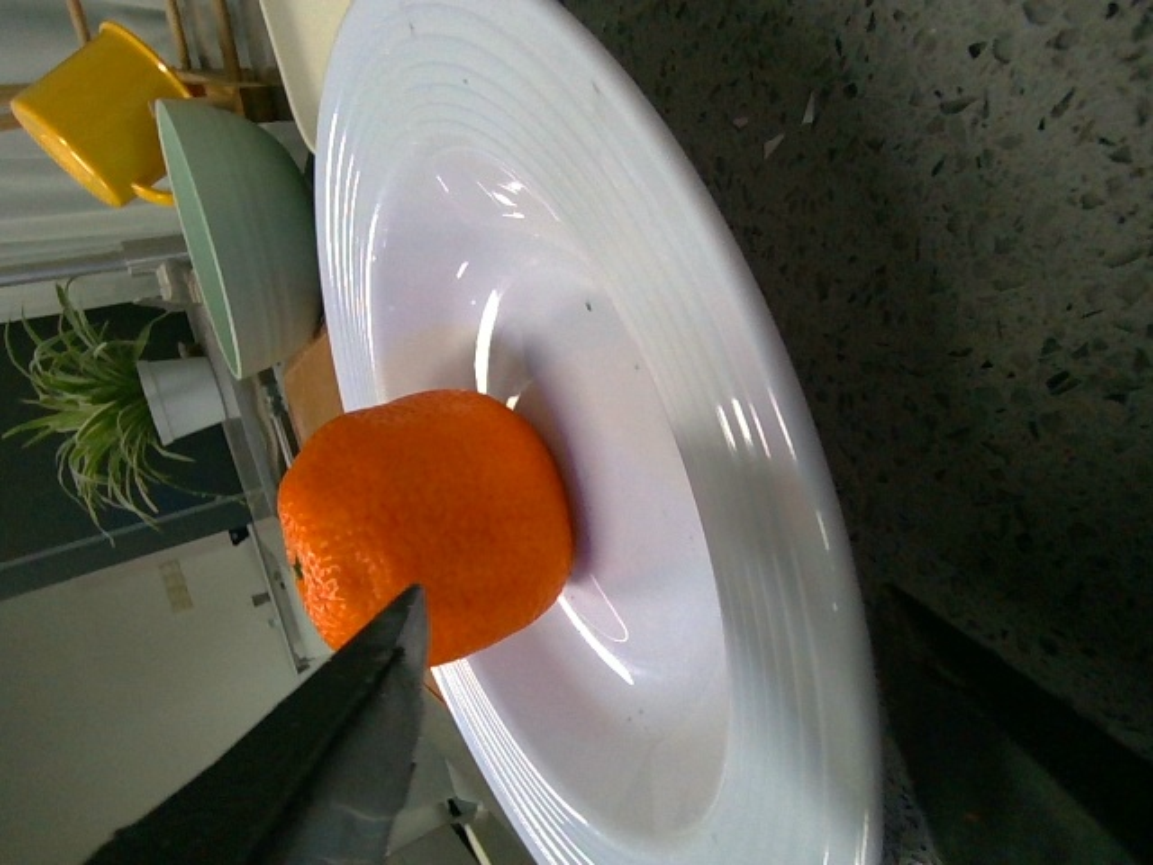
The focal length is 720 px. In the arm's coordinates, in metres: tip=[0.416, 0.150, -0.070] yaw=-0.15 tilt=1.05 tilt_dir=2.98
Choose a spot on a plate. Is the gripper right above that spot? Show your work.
Plate: at (526, 247)
Where the gripper would land: (810, 532)
Error right in the picture ≈ -0.081 m
Error up in the picture ≈ 0.028 m
Picture right, in the arm's axes = (cos(yaw), sin(yaw)) = (cos(-0.15), sin(-0.15)) = (0.989, -0.149)
Picture up, in the arm's axes = (-sin(yaw), cos(yaw)) = (0.149, 0.989)
Move = error right · picture right + error up · picture up = -0.081 · (0.989, -0.149) + 0.028 · (0.149, 0.989) = (-0.076, 0.040) m
Goal = tip + move = (0.416, 0.150) + (-0.076, 0.040) = (0.340, 0.190) m
Distance to move = √((-0.076)² + 0.040²) = 0.086 m
Lined up (within 0.02 m)? 0.086 ≥ 0.02, so no
